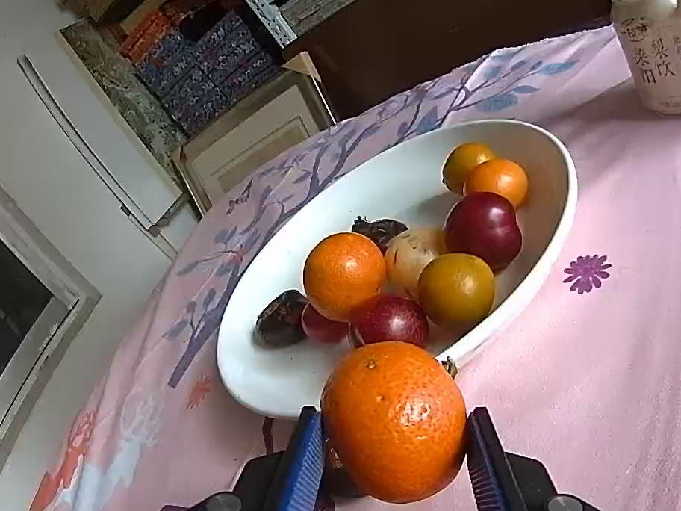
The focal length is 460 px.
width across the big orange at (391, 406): 35 mm.
